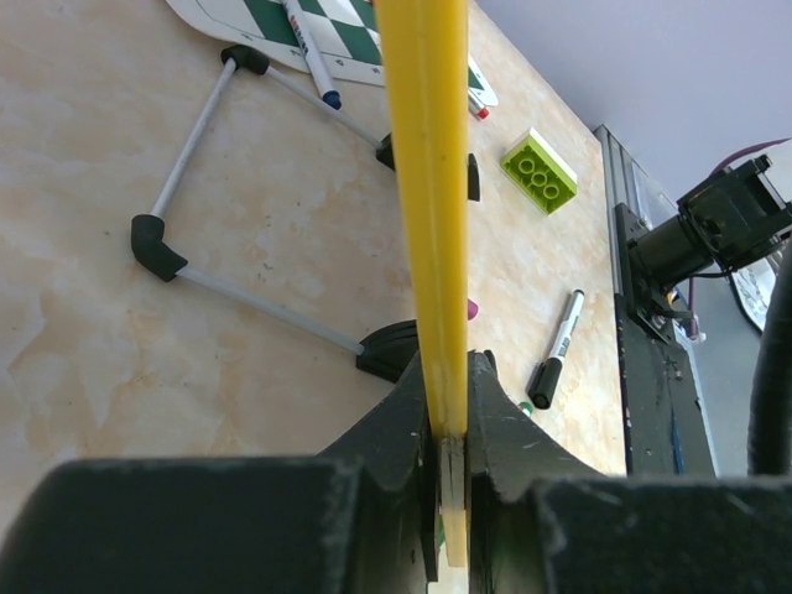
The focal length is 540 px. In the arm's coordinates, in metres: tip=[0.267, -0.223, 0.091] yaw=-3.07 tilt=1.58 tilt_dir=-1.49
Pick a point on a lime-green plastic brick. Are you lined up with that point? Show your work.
Lime-green plastic brick: at (535, 166)
Going straight down, the gripper lands at: (303, 465)
Error right in the image ≈ 0.151 m
Error up in the image ≈ 0.308 m
Image right, in the arm's axes = (cos(yaw), sin(yaw)) = (cos(-3.07), sin(-3.07)) = (-0.997, -0.072)
Image up, in the arm's axes = (-sin(yaw), cos(yaw)) = (0.072, -0.997)
Move = error right × image right + error up × image up = 0.151 × (-0.997, -0.072) + 0.308 × (0.072, -0.997) = (-0.128, -0.318) m
Goal = tip + move = (0.267, -0.223) + (-0.128, -0.318) = (0.139, -0.541) m
Length of the move = √((-0.128)² + (-0.318)²) = 0.343 m
Lined up (within 0.02 m)? 0.343 ≥ 0.02, so no
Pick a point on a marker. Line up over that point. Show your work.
Marker: at (312, 56)
Going straight down, the gripper lands at: (303, 465)
Error right in the image ≈ -0.051 m
Error up in the image ≈ 0.240 m
Image right, in the arm's axes = (cos(yaw), sin(yaw)) = (cos(-3.07), sin(-3.07)) = (-0.997, -0.072)
Image up, in the arm's axes = (-sin(yaw), cos(yaw)) = (0.072, -0.997)
Move = error right × image right + error up × image up = -0.051 × (-0.997, -0.072) + 0.240 × (0.072, -0.997) = (0.068, -0.236) m
Goal = tip + move = (0.267, -0.223) + (0.068, -0.236) = (0.335, -0.459) m
Length of the move = √(0.068² + (-0.236)²) = 0.246 m
Lined up already (within 0.02 m)? 0.246 ≥ 0.02, so no
